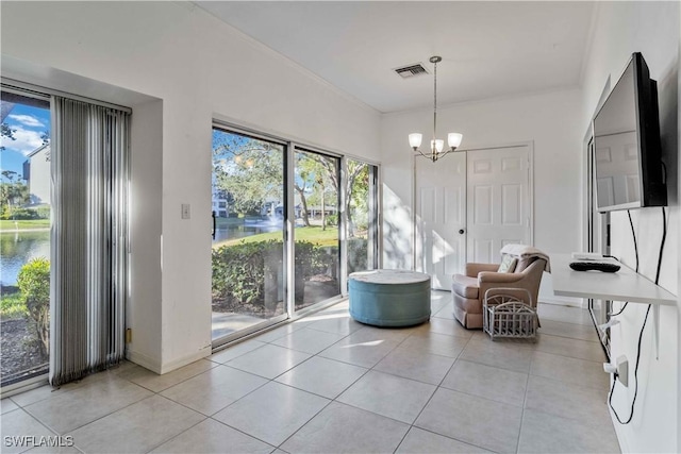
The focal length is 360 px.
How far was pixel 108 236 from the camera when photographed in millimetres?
2797

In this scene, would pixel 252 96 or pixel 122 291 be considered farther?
pixel 252 96

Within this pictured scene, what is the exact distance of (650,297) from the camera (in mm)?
1198

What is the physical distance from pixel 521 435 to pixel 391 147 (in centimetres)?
473

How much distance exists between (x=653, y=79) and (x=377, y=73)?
3.22 metres

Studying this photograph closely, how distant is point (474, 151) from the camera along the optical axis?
17.5 ft

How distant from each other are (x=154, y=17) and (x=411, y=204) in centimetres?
424

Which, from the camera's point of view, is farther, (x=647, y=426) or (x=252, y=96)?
(x=252, y=96)

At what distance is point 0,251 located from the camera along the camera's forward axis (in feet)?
7.64

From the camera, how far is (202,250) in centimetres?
304

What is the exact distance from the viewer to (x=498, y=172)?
5199 millimetres

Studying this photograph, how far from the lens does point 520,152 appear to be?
504 cm

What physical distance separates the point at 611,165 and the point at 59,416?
3.31m

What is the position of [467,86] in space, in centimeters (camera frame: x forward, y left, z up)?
(466, -166, 184)

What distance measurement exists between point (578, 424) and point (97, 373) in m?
3.28

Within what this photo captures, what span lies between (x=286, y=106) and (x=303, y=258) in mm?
1806

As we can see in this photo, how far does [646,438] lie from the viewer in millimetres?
1415

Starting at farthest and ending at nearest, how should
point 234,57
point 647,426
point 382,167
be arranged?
point 382,167, point 234,57, point 647,426

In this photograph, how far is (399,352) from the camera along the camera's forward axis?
10.3ft

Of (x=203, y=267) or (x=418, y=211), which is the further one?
(x=418, y=211)

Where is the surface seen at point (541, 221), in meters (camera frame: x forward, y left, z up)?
(4.88, -2.75, 0.07)

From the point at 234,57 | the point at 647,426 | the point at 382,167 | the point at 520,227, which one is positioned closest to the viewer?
the point at 647,426

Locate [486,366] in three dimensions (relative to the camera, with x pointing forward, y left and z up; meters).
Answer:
(2.83, -1.16, -1.11)
